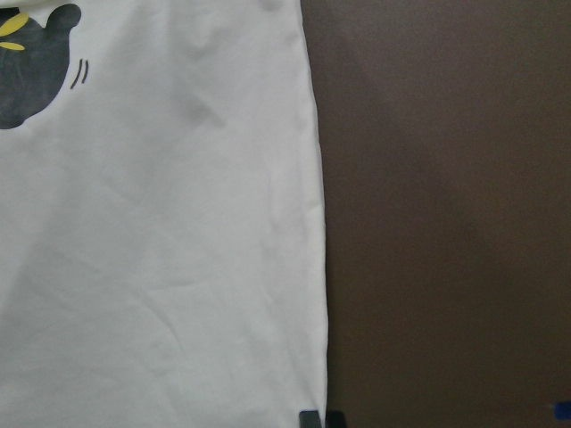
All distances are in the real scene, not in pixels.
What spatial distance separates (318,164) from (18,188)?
8.57 inches

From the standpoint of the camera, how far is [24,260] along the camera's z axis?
11.57 inches

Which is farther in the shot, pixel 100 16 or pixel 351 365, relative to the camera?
pixel 100 16

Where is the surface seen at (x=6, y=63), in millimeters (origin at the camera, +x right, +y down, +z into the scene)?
(-204, -108, 298)

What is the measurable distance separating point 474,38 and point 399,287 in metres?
0.149

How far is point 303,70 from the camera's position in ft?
0.833

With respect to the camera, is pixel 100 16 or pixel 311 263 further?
pixel 100 16

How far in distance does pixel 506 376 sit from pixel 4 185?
354 mm

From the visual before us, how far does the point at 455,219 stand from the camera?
0.237 meters

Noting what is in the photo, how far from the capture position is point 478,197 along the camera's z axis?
0.234 m

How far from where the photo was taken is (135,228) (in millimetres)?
279

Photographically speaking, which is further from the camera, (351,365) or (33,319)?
(33,319)

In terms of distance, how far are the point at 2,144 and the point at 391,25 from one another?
280 millimetres

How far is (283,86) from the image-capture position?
0.256 meters

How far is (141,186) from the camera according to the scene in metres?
0.278

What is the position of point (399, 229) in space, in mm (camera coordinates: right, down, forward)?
(66, 10, 244)

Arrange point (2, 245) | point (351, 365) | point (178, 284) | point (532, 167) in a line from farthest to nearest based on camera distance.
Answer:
point (2, 245) → point (178, 284) → point (351, 365) → point (532, 167)

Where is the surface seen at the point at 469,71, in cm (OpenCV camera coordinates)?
(10.4, -8.0, 23.4)

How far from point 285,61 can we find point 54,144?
172 mm

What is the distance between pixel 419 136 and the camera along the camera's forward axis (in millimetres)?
240

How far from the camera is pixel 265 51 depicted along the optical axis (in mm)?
259

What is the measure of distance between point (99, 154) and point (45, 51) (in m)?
0.086

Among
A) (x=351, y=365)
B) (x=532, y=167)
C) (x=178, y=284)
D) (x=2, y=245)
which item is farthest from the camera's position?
(x=2, y=245)
